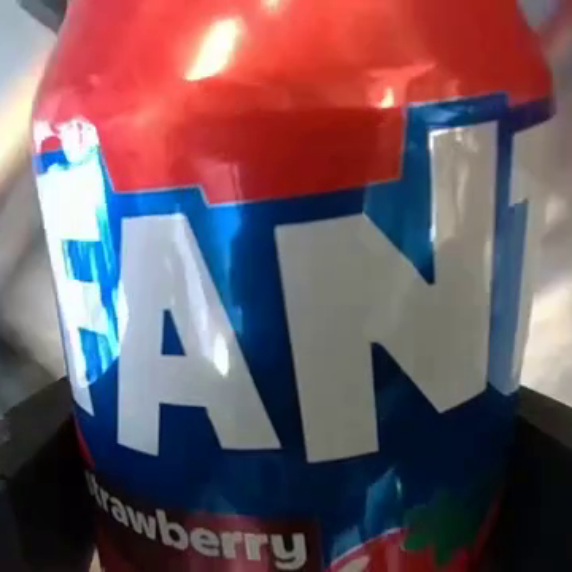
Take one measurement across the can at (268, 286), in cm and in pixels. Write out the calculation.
True span ≈ 6.0 cm
Endpoints: (56, 286), (529, 286)
Span in the image = 529 − 56 = 473 px
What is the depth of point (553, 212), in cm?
14.3
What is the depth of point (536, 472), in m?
0.073
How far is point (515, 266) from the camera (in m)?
0.061
